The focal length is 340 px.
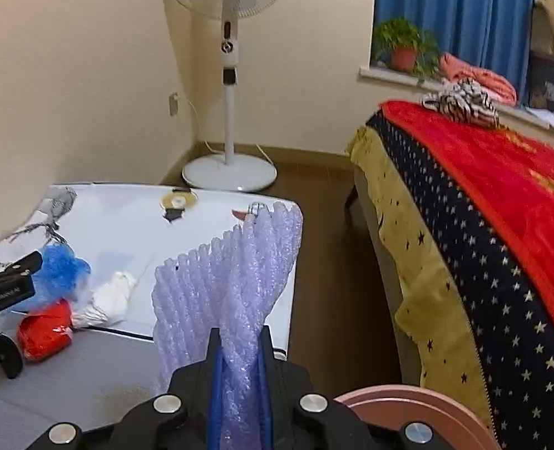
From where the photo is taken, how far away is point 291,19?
1266mm

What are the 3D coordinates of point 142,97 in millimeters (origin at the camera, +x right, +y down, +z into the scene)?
(-407, -408, 955)

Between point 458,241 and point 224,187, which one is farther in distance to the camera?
point 224,187

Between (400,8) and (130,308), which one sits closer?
(130,308)

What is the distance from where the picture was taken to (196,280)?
15.8cm

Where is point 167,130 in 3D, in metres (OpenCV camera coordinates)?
(-0.403, -0.364, 1.213)

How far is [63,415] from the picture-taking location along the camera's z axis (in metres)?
0.230

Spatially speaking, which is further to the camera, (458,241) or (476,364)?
(458,241)

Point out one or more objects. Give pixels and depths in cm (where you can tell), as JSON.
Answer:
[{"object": "red starred blanket", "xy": [545, 237]}, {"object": "pink bin", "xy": [459, 431], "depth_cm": 27.1}, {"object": "standing fan", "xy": [228, 59], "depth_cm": 117.3}, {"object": "lilac foam net", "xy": [233, 292]}]

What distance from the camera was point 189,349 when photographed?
13.5cm

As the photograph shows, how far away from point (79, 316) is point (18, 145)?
1.203 ft

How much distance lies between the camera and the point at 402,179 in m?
0.698

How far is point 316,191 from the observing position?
1.462 m

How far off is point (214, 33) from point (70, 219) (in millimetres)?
1156

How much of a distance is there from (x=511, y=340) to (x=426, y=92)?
55.75 inches

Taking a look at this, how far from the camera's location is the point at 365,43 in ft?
4.295

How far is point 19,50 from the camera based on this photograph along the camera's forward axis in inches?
15.95

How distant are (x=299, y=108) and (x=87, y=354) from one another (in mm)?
1393
